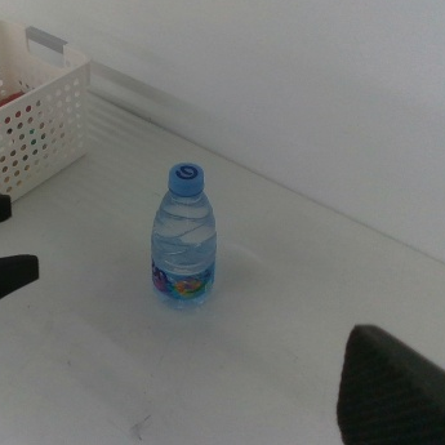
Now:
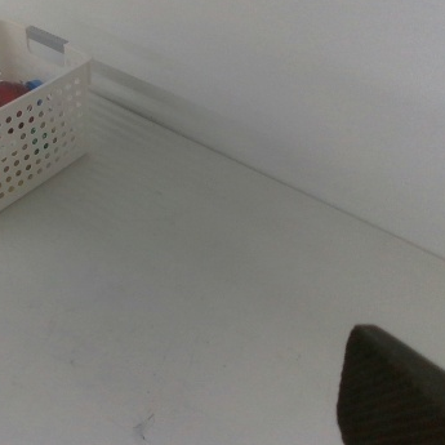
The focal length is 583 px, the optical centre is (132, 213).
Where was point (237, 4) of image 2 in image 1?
[237, 6]
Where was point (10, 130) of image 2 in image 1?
[9, 131]
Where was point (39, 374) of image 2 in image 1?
[36, 375]
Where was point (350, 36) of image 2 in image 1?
[348, 39]
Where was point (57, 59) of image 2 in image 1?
[56, 60]
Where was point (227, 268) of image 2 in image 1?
[225, 270]
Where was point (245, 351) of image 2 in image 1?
[242, 353]
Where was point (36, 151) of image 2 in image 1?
[35, 151]
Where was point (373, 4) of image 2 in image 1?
[372, 7]
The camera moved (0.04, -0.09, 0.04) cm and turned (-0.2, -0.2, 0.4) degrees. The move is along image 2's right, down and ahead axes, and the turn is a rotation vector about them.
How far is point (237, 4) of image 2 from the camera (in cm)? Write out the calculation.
Same point in image 1: (237, 6)
Lens distortion: small
With the camera's turn undone = (237, 6) rotated by (0.2, 0.2, -0.4) degrees = (238, 3)
Disparity in x = 238 - 237 = 1 px, too small to triangulate
Depth by eye: about 63.5 cm
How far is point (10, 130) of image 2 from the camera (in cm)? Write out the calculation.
Same point in image 1: (9, 131)
Lens distortion: small
With the camera's turn undone = (9, 131) rotated by (0.2, 0.2, -0.4) degrees = (10, 130)
Disparity in x = 10 - 10 = 0 px, too small to triangulate
Depth by eye: about 65.2 cm
